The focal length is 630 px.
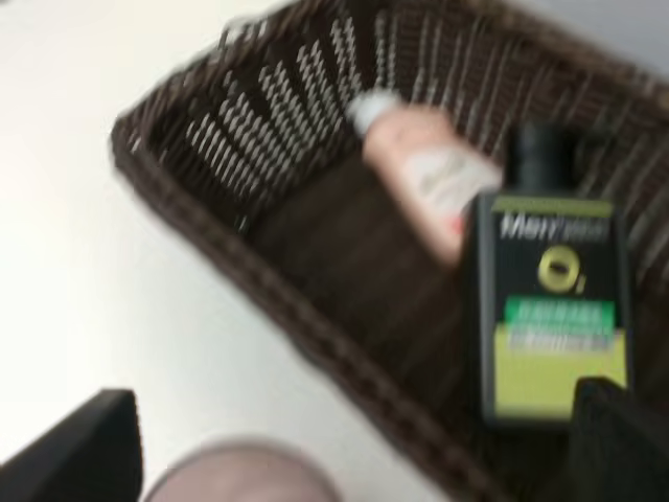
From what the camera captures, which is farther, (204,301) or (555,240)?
(204,301)

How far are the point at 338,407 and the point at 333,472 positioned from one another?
0.030m

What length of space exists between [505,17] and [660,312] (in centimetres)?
16.5

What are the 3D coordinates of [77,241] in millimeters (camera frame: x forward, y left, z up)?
(362, 145, 8)

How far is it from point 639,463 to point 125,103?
0.391 m

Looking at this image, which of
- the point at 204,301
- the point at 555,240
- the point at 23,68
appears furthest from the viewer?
the point at 23,68

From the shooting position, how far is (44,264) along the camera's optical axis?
1.167 ft

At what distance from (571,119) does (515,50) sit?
43mm

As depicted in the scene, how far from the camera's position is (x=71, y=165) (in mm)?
389

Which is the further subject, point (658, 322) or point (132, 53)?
point (132, 53)

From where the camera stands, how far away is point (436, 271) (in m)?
0.335

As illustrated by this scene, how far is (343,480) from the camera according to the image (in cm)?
28.8

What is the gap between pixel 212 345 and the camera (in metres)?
0.323

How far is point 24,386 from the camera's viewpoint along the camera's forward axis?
0.322m

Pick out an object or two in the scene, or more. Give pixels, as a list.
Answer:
- basket wall (315,335)
- pink bottle (423,173)
- green bottle (549,303)

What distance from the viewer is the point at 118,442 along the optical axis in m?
0.098

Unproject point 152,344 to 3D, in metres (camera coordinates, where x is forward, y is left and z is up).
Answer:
(0.327, 0.093, -0.046)

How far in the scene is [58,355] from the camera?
329mm
